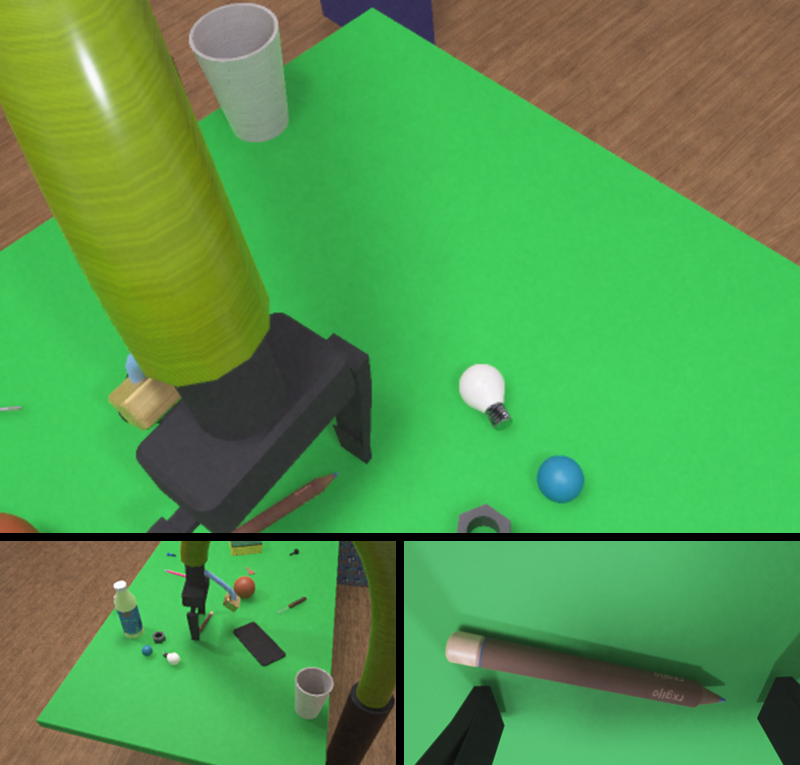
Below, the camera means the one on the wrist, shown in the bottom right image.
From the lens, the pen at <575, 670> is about 9.3 centimeters away.
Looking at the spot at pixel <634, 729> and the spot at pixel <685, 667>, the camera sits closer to the spot at pixel <685, 667>.
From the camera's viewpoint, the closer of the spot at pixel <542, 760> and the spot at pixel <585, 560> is the spot at pixel <585, 560>.
